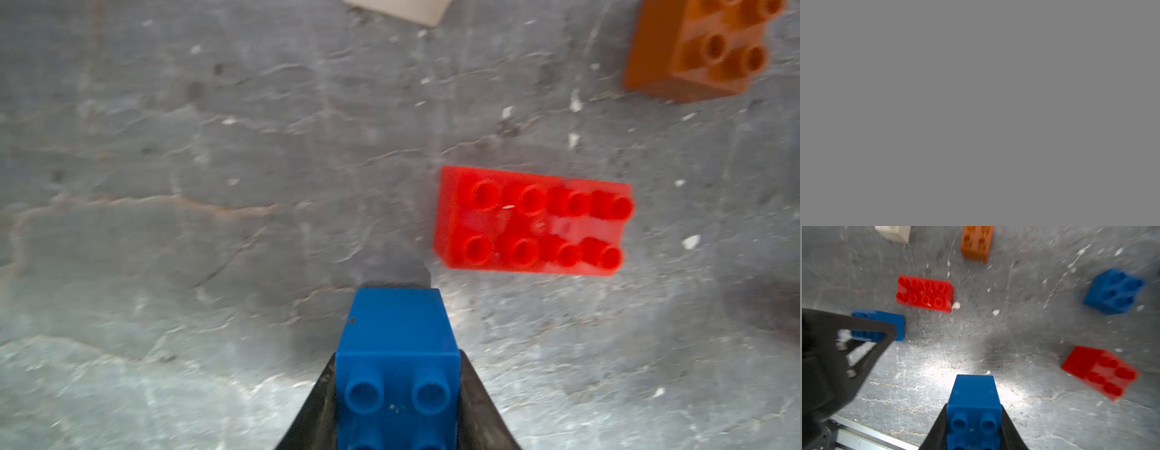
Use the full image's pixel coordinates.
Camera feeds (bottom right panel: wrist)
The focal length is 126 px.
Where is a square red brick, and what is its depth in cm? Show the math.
Location: (1098, 372)
Opposite edges: (1087, 383), (1107, 351)
Apparent span = √((1107 - 1087)² + (383 - 351)²) = 38 px
Physical span ≈ 3.1 cm
Depth = focal length · physical span / apparent span = 126 · 3.1 / 38 = 10.3 cm
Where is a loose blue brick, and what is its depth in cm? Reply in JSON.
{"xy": [1113, 291], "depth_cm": 12.1}
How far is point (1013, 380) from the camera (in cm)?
15.8
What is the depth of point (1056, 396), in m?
0.153
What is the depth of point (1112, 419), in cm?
14.7
